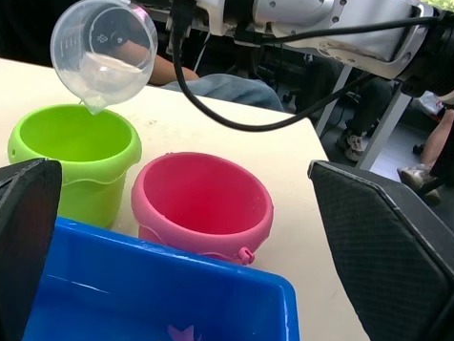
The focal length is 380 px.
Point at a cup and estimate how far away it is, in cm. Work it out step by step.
Position in the image: (96, 183)
Opposite edges: (11, 132), (124, 179)
Size in the image = √((124 - 11)² + (179 - 132)²) = 122 px
Physical size ≈ 10.5 cm
Distance = focal length × physical size / size in the image = 380 × 10.5 / 122 = 32.7 cm
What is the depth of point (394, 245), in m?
0.065
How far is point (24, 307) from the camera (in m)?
0.072
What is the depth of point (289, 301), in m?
0.226
